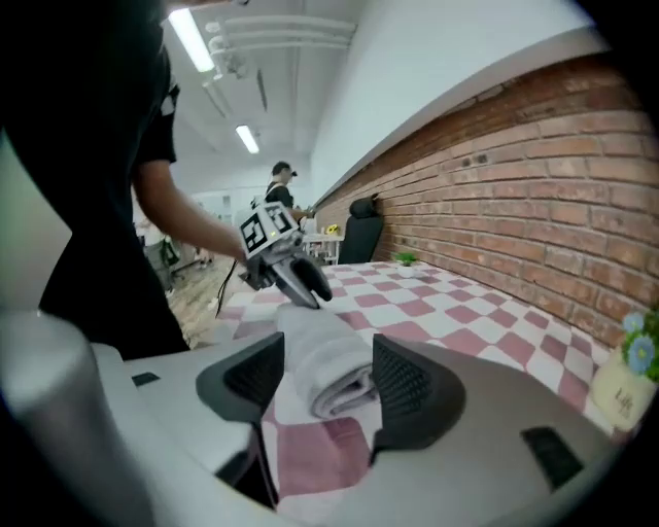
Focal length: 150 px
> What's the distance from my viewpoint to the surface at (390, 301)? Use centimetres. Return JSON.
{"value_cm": 37.3}
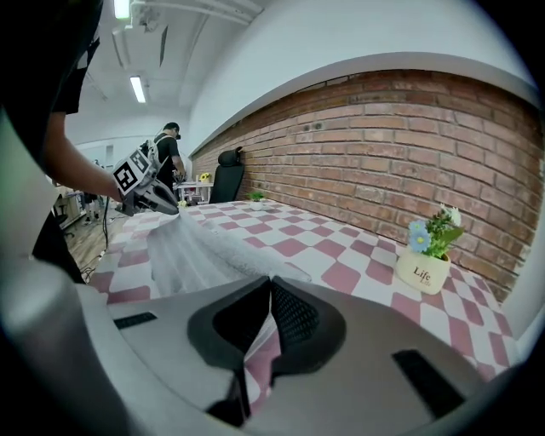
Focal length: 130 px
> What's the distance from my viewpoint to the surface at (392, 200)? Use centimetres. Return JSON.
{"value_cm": 37.9}
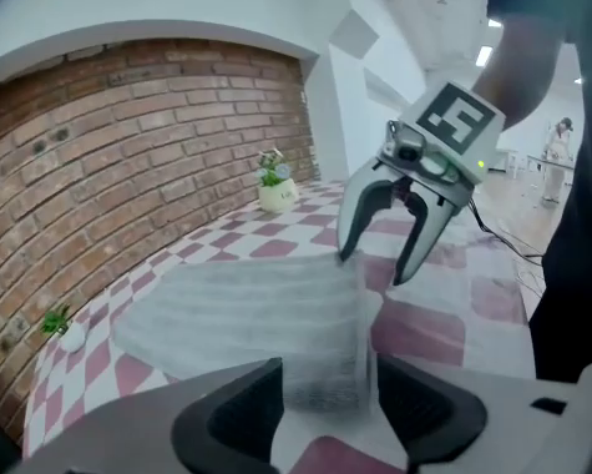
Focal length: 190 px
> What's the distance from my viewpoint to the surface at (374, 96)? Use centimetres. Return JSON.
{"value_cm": 160.1}
